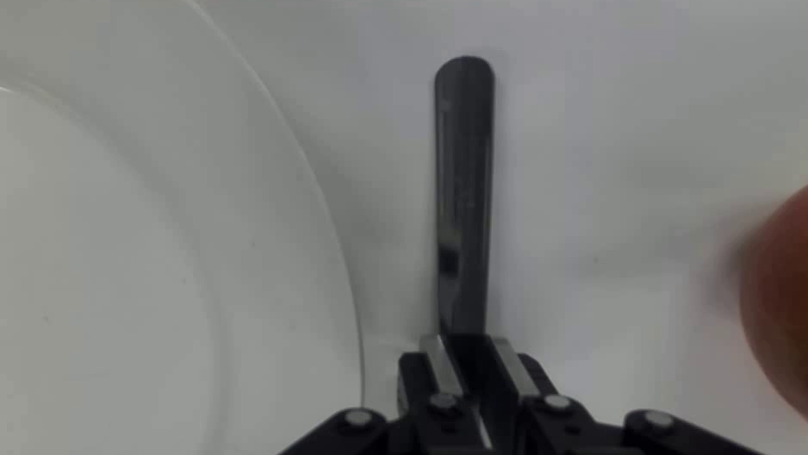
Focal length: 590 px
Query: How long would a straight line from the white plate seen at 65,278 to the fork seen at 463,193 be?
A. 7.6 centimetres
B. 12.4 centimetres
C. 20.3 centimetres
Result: B. 12.4 centimetres
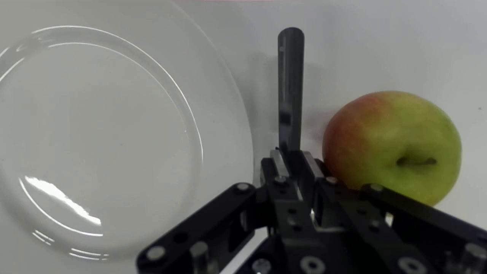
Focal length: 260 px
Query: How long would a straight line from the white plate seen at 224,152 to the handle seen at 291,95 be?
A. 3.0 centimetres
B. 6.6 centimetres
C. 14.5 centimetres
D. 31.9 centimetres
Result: B. 6.6 centimetres
